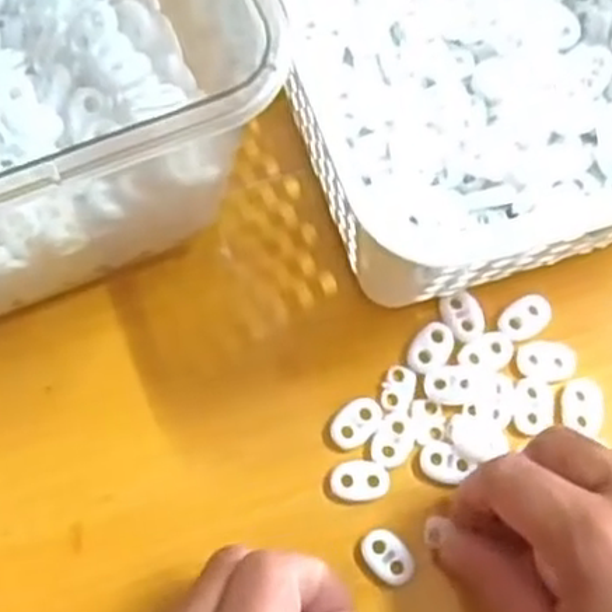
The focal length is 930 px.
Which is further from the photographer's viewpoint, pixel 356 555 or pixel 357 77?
pixel 357 77

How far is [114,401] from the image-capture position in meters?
0.369

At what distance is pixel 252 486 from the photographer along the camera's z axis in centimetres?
36.1

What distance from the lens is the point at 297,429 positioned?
36.7 centimetres

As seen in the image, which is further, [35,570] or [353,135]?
[353,135]

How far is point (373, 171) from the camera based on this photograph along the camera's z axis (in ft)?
1.252

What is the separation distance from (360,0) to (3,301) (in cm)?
19.4

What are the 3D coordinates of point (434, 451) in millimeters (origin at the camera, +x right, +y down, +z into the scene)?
(50, 57, 363)

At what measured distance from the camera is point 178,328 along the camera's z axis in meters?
0.378

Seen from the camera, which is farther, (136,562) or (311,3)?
(311,3)

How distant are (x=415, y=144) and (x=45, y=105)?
0.147 meters

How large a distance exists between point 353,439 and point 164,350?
84mm

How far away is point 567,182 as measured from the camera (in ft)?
1.267

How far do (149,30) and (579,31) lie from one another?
18.5 centimetres

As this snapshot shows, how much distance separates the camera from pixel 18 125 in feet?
1.095

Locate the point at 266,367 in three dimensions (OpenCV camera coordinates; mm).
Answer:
(-16, 25, 375)

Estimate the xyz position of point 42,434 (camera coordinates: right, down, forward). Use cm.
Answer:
(-10.3, 5.1, 36.2)

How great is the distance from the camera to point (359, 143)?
0.383 metres

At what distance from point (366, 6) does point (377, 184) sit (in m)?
0.079

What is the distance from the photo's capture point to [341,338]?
1.241 feet
